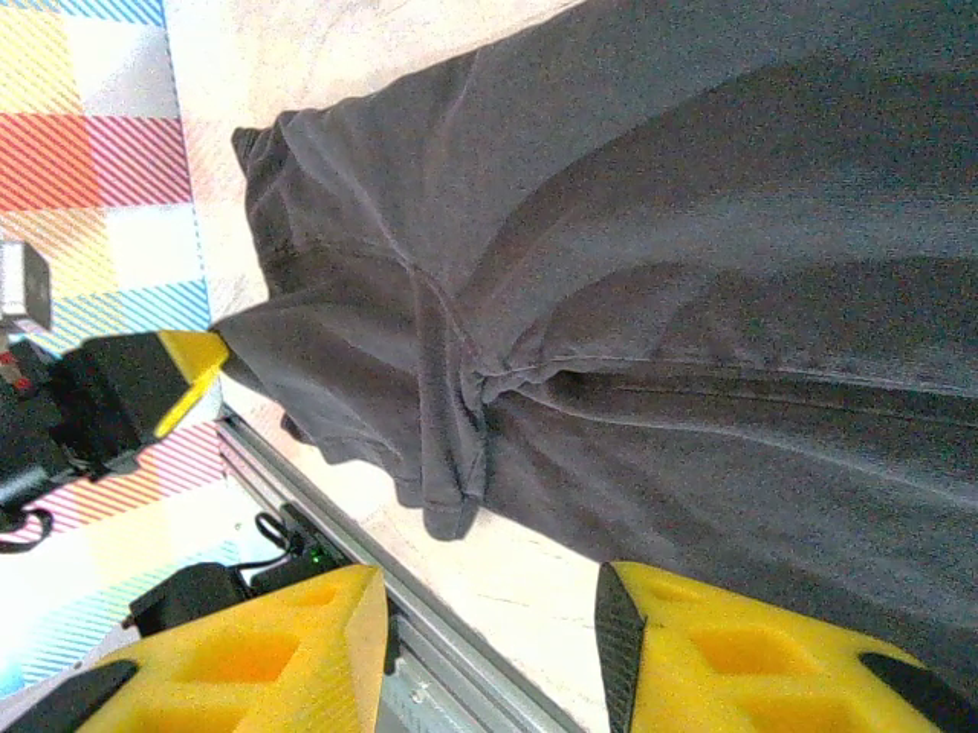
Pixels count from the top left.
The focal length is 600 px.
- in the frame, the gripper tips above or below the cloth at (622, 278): Below.
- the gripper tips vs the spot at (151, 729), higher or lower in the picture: Higher.
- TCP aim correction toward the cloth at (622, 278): Right: 5.1cm; up: 0.3cm.
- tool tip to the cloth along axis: 15.0cm.
